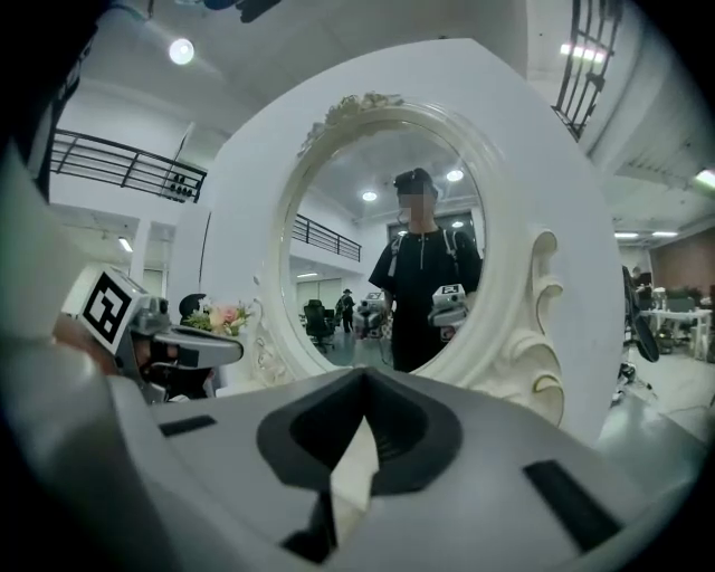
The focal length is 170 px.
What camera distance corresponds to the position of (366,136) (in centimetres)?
33.8

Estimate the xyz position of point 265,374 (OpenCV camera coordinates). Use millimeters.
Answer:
(-260, 245, 388)

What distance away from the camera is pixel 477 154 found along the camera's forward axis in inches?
7.23

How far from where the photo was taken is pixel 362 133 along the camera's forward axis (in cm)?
33.8

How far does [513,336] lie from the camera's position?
5.95 inches

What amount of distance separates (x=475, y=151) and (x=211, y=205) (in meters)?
1.960

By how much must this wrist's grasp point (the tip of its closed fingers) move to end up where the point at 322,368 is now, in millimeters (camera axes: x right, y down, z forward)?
(-74, 121, 217)

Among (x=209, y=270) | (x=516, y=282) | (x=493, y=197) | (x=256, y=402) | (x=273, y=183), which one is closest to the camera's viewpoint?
(x=256, y=402)

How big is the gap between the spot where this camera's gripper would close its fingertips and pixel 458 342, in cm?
15.7

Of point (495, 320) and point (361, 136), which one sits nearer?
point (495, 320)

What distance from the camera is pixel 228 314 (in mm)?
374

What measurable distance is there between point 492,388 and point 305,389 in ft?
0.728

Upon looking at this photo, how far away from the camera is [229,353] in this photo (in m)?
0.157

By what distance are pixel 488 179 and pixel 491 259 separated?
0.385 ft

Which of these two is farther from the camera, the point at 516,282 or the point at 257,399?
the point at 516,282

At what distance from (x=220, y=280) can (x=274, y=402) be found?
91.2 centimetres

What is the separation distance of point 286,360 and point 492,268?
0.411 metres

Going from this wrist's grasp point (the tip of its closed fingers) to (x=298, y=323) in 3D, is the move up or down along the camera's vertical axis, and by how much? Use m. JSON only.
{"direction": "down", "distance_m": 0.043}

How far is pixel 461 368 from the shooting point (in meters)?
0.174

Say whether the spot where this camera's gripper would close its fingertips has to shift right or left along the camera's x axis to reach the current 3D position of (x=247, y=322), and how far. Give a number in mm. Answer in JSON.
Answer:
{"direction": "left", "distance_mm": 316}

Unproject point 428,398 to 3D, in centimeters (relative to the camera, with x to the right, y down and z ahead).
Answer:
(3.0, 5.2, 6.5)

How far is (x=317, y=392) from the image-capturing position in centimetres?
7.2

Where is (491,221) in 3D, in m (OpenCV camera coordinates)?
(0.178, -0.086, 0.191)

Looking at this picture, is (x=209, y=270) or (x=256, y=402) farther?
(x=209, y=270)

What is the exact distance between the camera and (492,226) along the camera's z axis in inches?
7.41

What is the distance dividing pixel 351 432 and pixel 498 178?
0.315 meters

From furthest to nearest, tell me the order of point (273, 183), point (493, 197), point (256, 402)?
1. point (273, 183)
2. point (493, 197)
3. point (256, 402)
